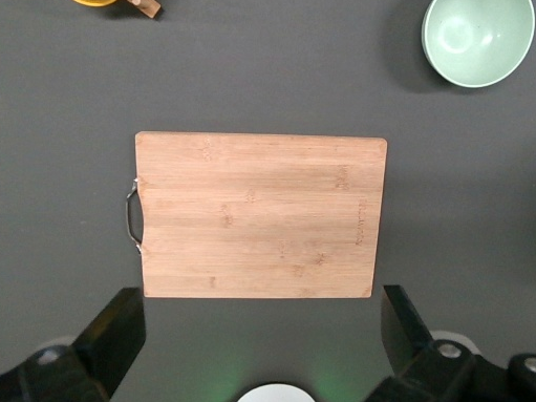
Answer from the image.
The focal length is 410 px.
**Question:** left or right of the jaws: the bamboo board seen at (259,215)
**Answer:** Left, that's it.

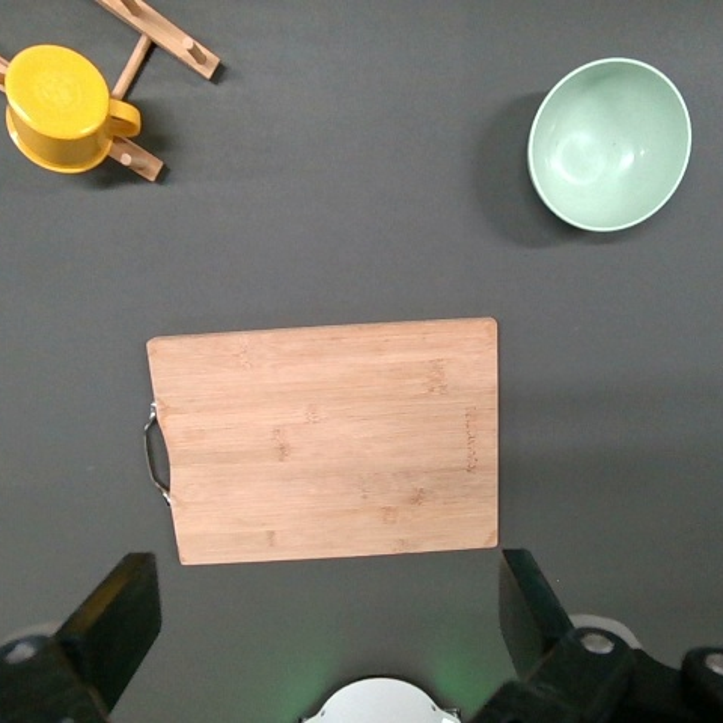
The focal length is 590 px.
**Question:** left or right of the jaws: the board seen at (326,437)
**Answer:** Left, that's it.

